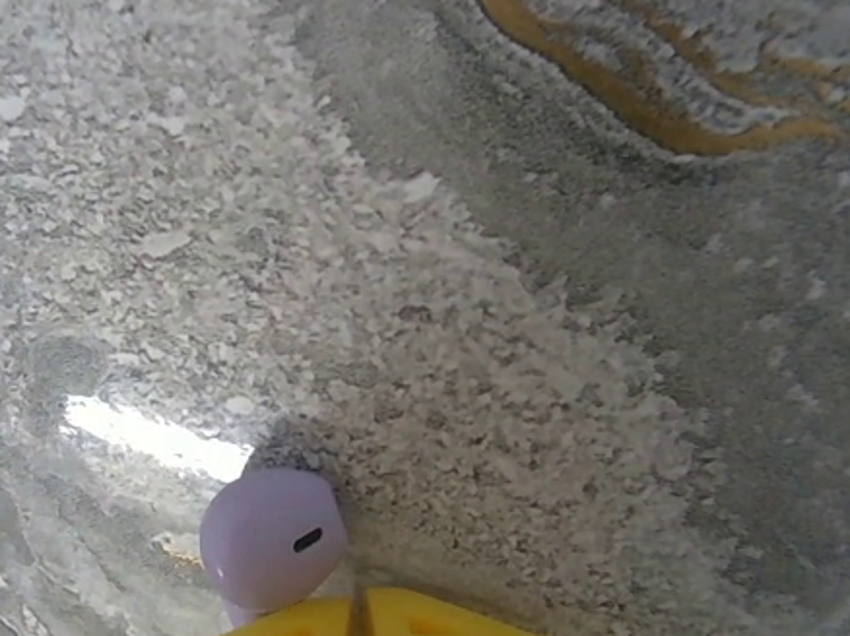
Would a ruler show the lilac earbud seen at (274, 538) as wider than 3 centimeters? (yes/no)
no
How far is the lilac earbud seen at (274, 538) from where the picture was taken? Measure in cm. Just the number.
8.2
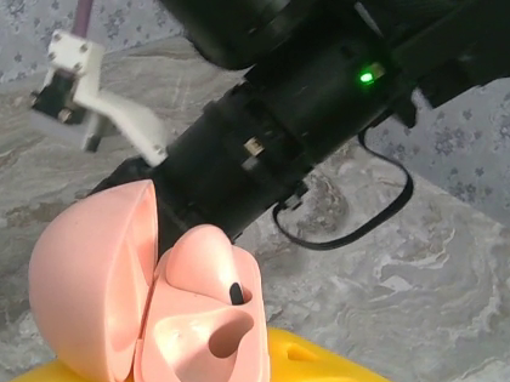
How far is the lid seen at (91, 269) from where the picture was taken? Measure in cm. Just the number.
6.4
